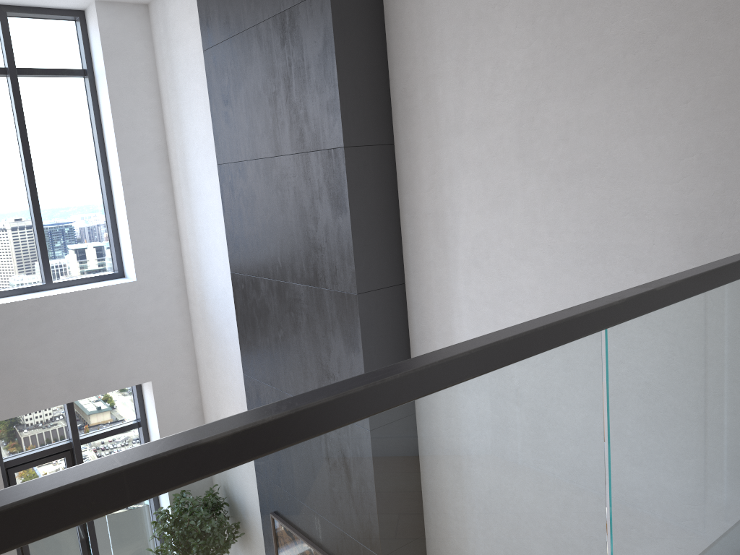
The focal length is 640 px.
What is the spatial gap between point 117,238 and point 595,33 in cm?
487

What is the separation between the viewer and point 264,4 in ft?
11.5

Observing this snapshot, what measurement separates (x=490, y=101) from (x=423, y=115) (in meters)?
0.43

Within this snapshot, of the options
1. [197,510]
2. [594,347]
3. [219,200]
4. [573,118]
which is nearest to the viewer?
[197,510]

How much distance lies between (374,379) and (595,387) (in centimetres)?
59

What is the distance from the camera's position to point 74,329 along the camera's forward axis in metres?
5.51

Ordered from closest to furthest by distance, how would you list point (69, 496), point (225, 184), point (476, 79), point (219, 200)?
point (69, 496) < point (476, 79) < point (225, 184) < point (219, 200)

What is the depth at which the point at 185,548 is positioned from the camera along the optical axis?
81cm

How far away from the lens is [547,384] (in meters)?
1.23

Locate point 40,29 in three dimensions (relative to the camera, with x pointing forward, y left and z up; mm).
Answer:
(5571, 2868, 2152)

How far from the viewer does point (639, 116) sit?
2.24 m

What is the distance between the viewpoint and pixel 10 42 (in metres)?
5.34

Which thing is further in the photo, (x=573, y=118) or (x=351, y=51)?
(x=351, y=51)

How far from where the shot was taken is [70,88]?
18.9ft

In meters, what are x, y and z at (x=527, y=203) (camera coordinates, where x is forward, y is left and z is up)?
(2.69, -0.66, 0.31)

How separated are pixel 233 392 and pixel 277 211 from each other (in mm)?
2381

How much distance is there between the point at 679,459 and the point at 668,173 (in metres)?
1.05

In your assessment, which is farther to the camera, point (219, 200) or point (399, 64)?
point (219, 200)

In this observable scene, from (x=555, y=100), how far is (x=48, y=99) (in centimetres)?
484

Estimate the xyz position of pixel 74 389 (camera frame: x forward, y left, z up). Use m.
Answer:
(5.54, 2.56, -0.97)

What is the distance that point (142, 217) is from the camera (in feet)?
18.9

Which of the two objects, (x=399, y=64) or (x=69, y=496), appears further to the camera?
(x=399, y=64)

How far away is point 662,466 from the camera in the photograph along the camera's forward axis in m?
1.52
